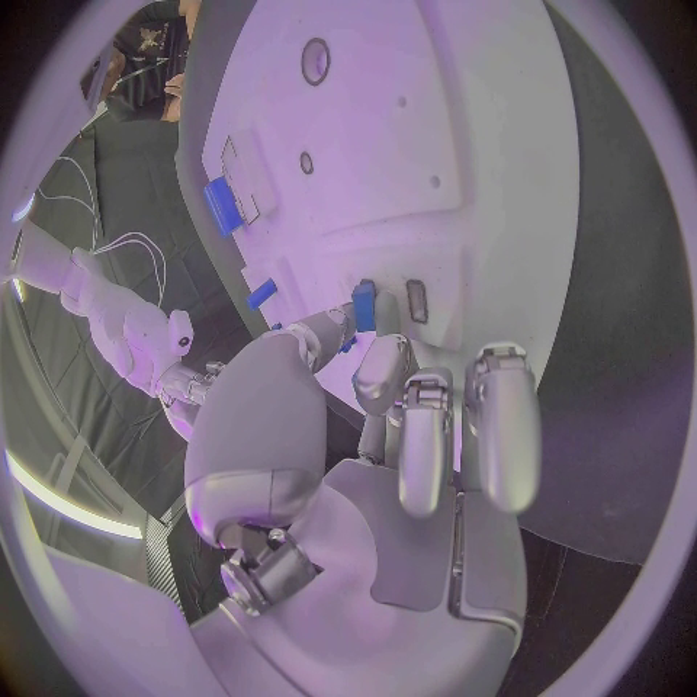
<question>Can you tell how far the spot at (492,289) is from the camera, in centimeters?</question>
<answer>It's 8 cm away.</answer>
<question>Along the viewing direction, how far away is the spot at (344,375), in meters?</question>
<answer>0.27 m or so.</answer>
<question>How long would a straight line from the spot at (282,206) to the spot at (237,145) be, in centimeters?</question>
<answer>Around 6 cm.</answer>
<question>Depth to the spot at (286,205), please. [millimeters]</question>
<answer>The spot at (286,205) sits about 146 mm away.</answer>
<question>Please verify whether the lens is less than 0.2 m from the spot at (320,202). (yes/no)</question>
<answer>yes</answer>
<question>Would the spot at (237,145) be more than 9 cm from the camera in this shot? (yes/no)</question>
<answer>yes</answer>
